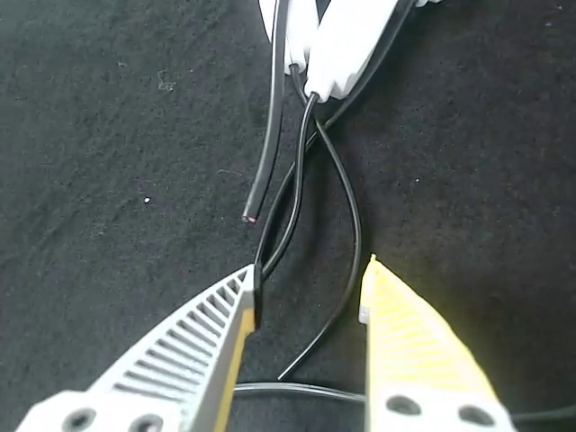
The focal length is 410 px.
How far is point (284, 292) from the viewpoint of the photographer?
155 mm

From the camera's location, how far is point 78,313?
0.572 feet

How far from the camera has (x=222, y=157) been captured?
174mm

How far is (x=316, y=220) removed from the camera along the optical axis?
0.158 meters

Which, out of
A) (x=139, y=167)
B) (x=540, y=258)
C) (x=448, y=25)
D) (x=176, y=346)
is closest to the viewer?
(x=176, y=346)

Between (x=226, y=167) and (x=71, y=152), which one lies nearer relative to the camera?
(x=226, y=167)

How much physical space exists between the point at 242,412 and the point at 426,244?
0.090 m

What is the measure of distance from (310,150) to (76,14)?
0.151 meters

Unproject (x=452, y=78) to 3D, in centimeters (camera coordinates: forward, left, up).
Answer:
(15.8, -6.7, 5.0)

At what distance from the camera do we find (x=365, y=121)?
0.162m

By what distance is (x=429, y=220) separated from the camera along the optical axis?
14.8cm

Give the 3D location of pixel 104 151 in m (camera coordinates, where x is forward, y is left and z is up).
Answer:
(0.190, 0.080, 0.027)

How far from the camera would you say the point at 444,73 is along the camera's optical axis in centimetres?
15.9

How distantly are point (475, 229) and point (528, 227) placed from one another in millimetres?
17

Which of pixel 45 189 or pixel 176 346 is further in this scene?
pixel 45 189

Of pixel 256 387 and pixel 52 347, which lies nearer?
pixel 256 387

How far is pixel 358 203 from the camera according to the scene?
0.511 feet

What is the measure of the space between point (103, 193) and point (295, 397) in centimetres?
11.9

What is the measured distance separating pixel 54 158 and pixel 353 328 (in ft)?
0.517

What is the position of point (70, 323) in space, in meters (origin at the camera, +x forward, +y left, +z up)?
(0.174, 0.088, -0.048)

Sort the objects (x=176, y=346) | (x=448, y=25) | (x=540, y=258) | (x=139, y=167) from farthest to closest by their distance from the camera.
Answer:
1. (x=139, y=167)
2. (x=448, y=25)
3. (x=540, y=258)
4. (x=176, y=346)

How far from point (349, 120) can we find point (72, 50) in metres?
0.148

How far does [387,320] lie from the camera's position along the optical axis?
10.2 cm
